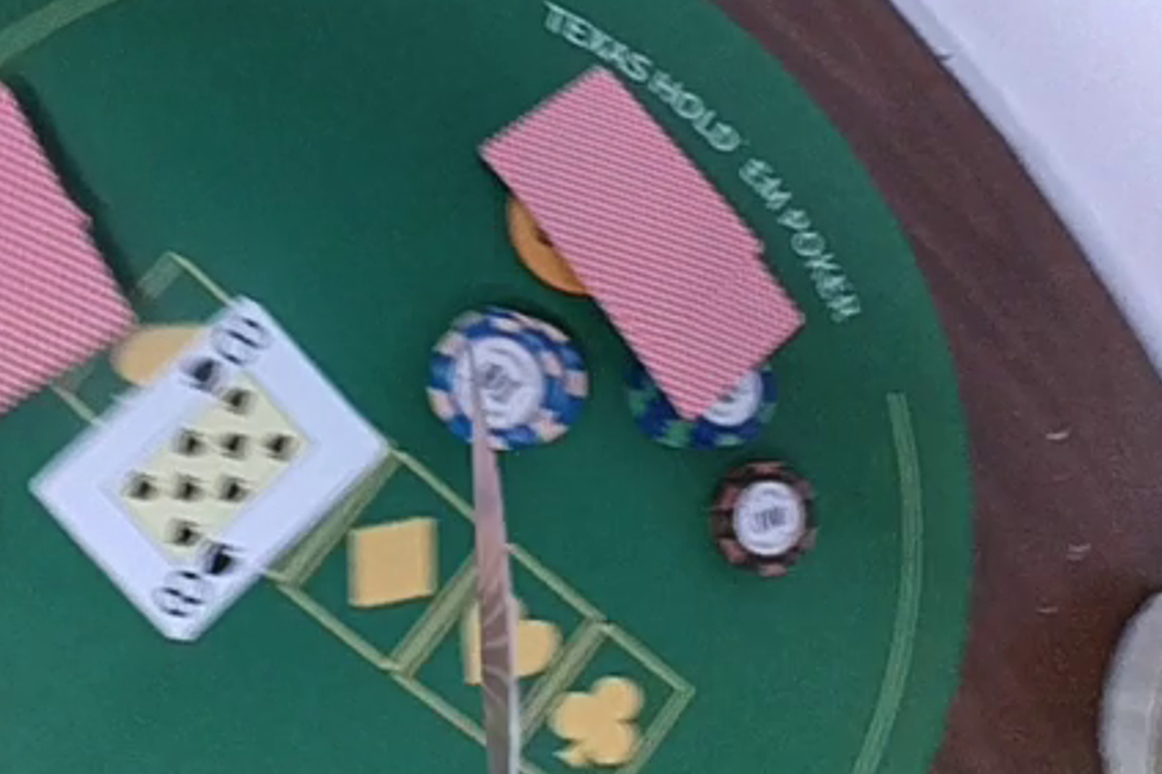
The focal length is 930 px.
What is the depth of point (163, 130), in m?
0.278
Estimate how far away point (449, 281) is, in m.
0.301
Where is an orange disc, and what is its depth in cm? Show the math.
Position in the image: (545, 262)
Edges: (508, 213), (567, 292)
Span in pixels = √((567 − 508)² + (292 − 213)²) = 99 px
Real span ≈ 3.3 cm
Distance = focal length × real span ÷ span in pixels = 930 × 3.3 ÷ 99 = 31.0 cm
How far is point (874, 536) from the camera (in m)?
0.341
